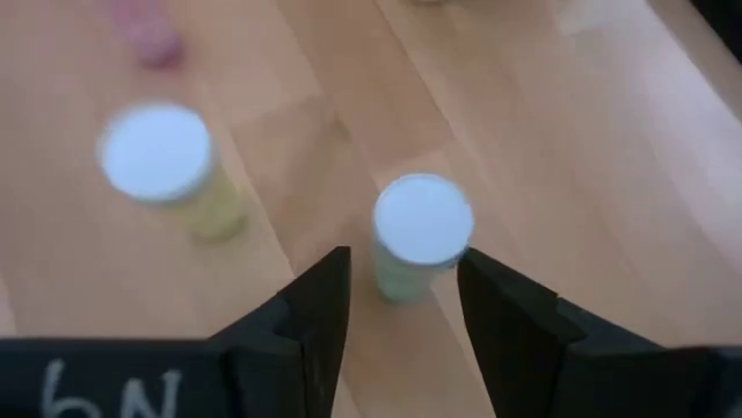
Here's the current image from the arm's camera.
the white cap seen at <423, 216>_width: 0.03m
distance camera to the white cap seen at <423, 216>: 0.10m
